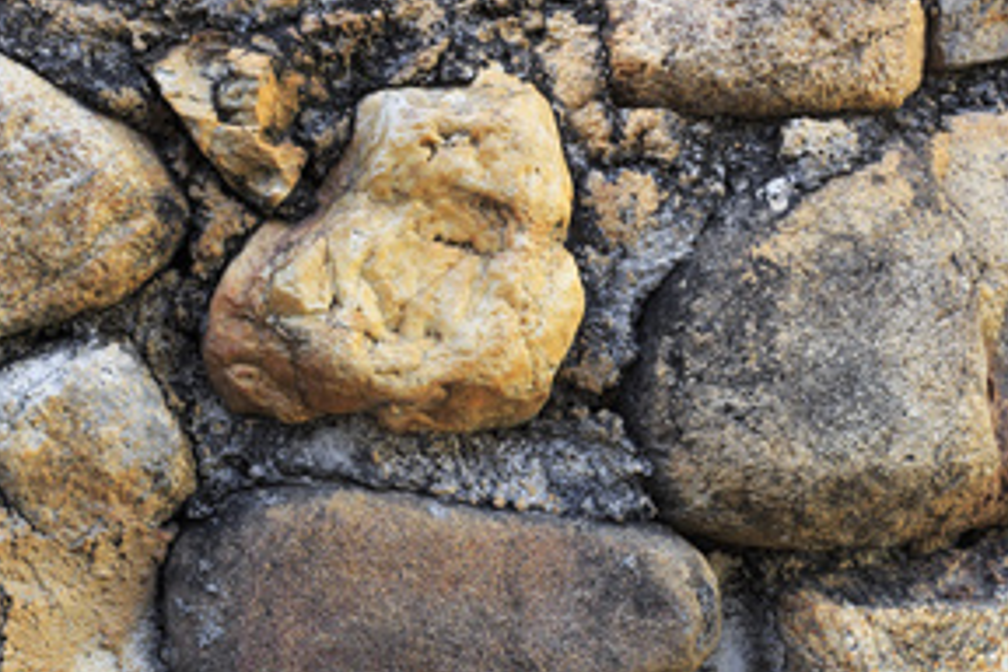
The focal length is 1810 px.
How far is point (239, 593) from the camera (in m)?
0.785
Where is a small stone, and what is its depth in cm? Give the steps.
Pixel: (411, 628)
Endpoints: (173, 649), (712, 607)
Apparent size = √((712 − 173)² + (649 − 607)²) = 541 px
True size ≈ 23.5 cm
Distance from the camera = focal length × true size / apparent size = 1810 × 23.5 / 541 = 78.6 cm
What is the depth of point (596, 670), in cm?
79.5
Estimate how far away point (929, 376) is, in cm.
80.9
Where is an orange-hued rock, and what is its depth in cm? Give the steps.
Pixel: (414, 271)
Endpoints: (239, 411), (558, 145)
Apparent size = √((558 − 239)² + (411 − 145)²) = 415 px
True size ≈ 17.8 cm
Distance from the camera = focal length × true size / apparent size = 1810 × 17.8 / 415 = 77.6 cm
